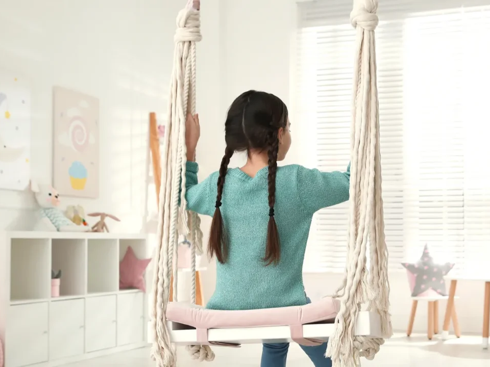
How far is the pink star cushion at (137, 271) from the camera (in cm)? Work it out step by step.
Edges: (130, 246), (130, 288)
Physical span ≈ 29.2 cm
Span in pixels = 288 − 246 = 42 px
Focal length ≈ 660 px
Depth = focal length × physical span / span in pixels = 660 × 29.2 / 42 = 458.9 cm
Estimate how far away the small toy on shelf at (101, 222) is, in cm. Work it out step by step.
Edges: (87, 214), (120, 220)
Physical span ≈ 21.9 cm
Span in pixels = √((120 − 87)² + (220 − 214)²) = 34 px
Depth = focal length × physical span / span in pixels = 660 × 21.9 / 34 = 425.1 cm
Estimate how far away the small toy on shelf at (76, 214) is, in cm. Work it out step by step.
Edges: (64, 214), (85, 214)
Physical span ≈ 13.0 cm
Span in pixels = 85 − 64 = 21 px
Depth = focal length × physical span / span in pixels = 660 × 13.0 / 21 = 408.6 cm
